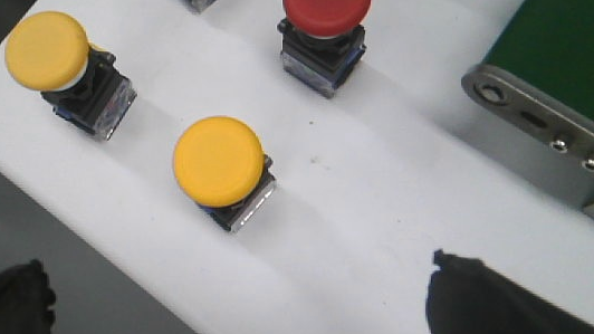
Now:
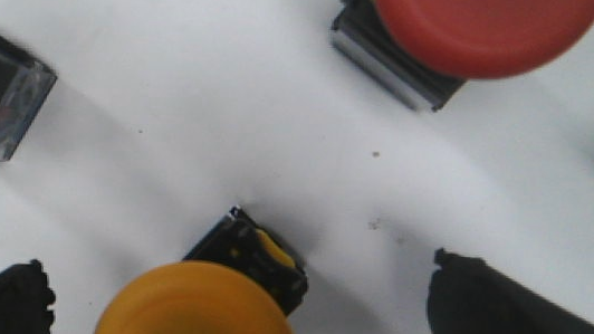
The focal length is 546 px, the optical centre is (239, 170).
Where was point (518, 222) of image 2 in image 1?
[392, 153]
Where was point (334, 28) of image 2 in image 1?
[281, 53]
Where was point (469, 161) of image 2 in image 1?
[362, 123]
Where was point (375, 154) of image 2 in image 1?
[311, 123]
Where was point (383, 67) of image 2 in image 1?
[306, 67]
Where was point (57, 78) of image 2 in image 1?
[136, 95]
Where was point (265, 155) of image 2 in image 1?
[251, 128]
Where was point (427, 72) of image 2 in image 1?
[323, 60]
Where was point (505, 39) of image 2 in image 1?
[334, 20]
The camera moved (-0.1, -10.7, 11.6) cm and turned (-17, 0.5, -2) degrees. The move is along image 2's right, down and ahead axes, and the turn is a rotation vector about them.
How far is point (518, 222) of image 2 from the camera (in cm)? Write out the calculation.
Match in image 1: (392, 153)
Lens distortion: small
Corrected for the turn = (392, 153) rotated by (17, -0.5, 2) degrees = (398, -10)
Disparity in y = -10 − 222 = -232 px
Pixels from centre = -10 − 170 = -180 px
Depth = (focal length × move down − pixels from centre × move ahead) / disparity = (546 × (-10.7) − (-180) × 11.6) / (-232) = (-5842.2 − (-2088)) / (-232) = -3754.2 / (-232) = 16.2 cm
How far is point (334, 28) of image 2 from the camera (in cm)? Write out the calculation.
Match in image 1: (281, 53)
Lens distortion: small
Corrected for the turn = (281, 53) rotated by (17, -0.5, 2) degrees = (288, -132)
Disparity in y = -132 − 28 = -160 px
Pixels from centre = -132 − 170 = -302 px
Depth = (focal length × move down − pixels from centre × move ahead) / disparity = (546 × (-10.7) − (-302) × 11.6) / (-160) = (-5842.2 − (-3503.2)) / (-160) = -2339 / (-160) = 14.6 cm
